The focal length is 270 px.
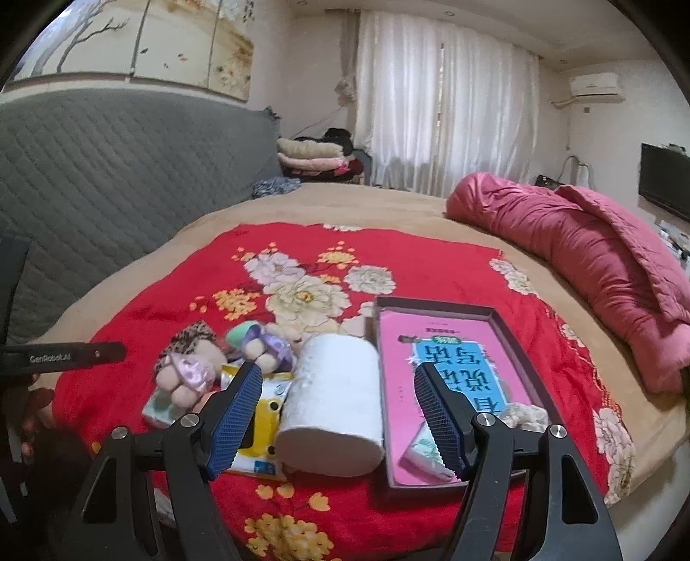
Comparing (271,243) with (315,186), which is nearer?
(271,243)

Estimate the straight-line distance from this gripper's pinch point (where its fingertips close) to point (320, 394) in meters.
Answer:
0.089

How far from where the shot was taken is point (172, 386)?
21.6 centimetres

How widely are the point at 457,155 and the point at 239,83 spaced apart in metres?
2.261

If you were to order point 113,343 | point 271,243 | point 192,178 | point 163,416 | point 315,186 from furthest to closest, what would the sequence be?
1. point 315,186
2. point 192,178
3. point 271,243
4. point 163,416
5. point 113,343

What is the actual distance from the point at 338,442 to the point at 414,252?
58.7cm

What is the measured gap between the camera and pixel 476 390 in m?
0.294

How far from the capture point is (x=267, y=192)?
1.400 metres

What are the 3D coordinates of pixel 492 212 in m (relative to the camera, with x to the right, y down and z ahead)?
(0.647, -0.352, 0.959)

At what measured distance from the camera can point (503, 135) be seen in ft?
7.234

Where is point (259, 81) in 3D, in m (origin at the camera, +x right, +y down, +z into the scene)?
(-0.671, -1.771, 1.601)

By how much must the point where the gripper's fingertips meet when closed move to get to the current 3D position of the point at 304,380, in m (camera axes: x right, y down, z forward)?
(-0.033, 0.038, 0.095)

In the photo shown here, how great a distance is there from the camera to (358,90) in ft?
7.116

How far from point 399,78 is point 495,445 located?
313.6 centimetres

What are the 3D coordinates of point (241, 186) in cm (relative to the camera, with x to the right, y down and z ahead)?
(-52.7, -58.4, 127.0)

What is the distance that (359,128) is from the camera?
2376mm

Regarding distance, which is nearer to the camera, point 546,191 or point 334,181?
point 546,191

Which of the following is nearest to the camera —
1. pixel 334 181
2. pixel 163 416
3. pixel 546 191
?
pixel 163 416

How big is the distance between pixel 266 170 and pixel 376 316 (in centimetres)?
155.8

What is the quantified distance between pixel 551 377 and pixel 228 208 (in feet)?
4.140

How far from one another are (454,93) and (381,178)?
1344 millimetres

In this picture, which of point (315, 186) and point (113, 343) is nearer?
point (113, 343)

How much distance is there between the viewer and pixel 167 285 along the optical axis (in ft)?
1.513

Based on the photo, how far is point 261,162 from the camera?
148.2cm

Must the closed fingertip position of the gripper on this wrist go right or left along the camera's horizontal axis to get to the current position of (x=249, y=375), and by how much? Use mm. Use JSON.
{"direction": "left", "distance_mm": 39}

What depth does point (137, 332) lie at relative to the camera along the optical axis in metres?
0.337

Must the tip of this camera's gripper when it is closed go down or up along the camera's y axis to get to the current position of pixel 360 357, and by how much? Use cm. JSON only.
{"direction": "down", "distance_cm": 2.4}
